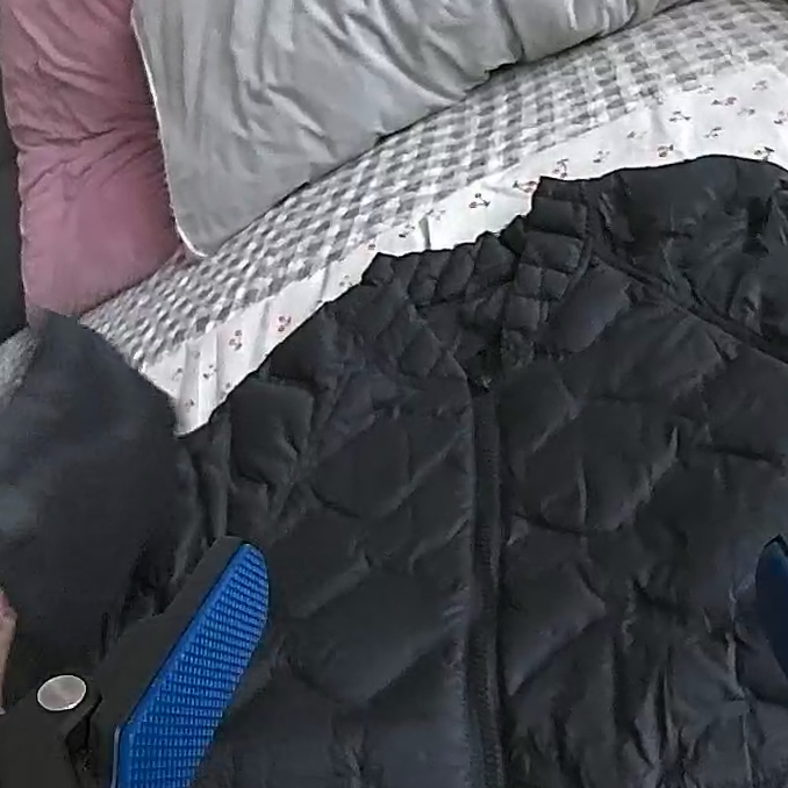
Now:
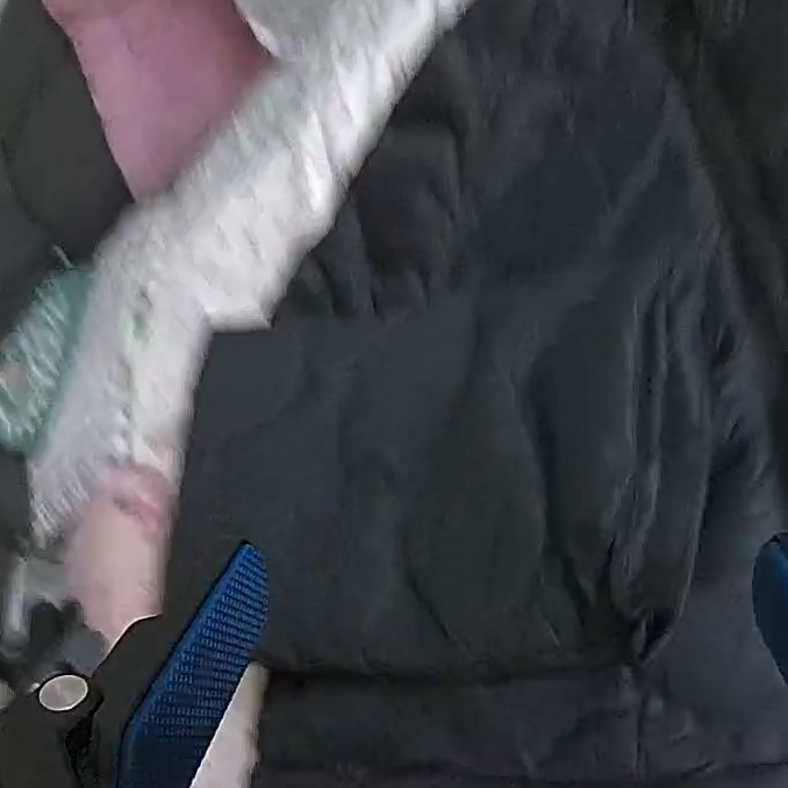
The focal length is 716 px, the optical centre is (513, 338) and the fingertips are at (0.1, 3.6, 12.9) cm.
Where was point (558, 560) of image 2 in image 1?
[328, 699]
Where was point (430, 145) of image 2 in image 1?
[295, 394]
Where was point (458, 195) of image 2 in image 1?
[306, 442]
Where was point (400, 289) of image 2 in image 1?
[250, 497]
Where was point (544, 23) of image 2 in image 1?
[396, 328]
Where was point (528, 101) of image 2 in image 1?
[371, 386]
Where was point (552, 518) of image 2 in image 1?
[331, 673]
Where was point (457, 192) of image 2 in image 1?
[306, 439]
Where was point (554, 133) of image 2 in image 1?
[383, 415]
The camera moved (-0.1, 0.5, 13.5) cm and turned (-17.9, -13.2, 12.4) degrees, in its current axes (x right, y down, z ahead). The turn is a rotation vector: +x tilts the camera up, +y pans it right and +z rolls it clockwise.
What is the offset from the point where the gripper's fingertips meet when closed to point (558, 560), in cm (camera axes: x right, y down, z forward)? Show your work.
Same point in image 1: (328, 699)
Lens distortion: too large to triangulate
Depth by eye: about 21.4 cm
Right of the camera: about 1.4 cm
Down from the camera: about 6.9 cm
Offset = (right, down, depth) - fingertips = (1.4, 6.9, 21.4) - (0.1, 3.6, 12.9) = (1.3, 3.3, 8.5) cm
Between the fingers? no
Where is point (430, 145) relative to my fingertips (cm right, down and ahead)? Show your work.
Same point in image 1: (295, 394)
Lens distortion: too large to triangulate
Depth by eye: about 33.6 cm
Right of the camera: about -4.0 cm
Down from the camera: about -9.3 cm
Offset = (right, down, depth) - fingertips = (-4.0, -9.3, 33.6) - (0.1, 3.6, 12.9) = (-4.1, -12.9, 20.7) cm
Between the fingers? no
